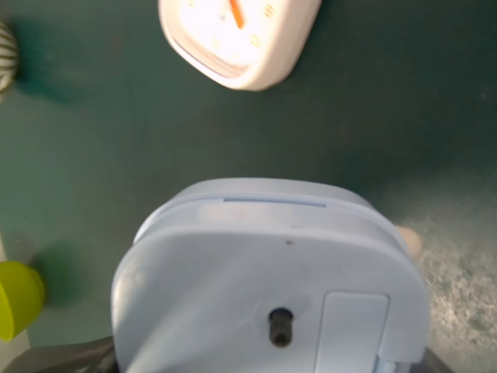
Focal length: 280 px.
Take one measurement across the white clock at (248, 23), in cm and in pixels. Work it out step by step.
Physical size ≈ 9.7 cm
Endpoints: (160, 23), (312, 23)
Size in pixels = 312 - 160 = 152 px
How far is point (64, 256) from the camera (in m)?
0.396
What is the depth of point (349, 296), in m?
0.074
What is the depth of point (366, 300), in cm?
7.4
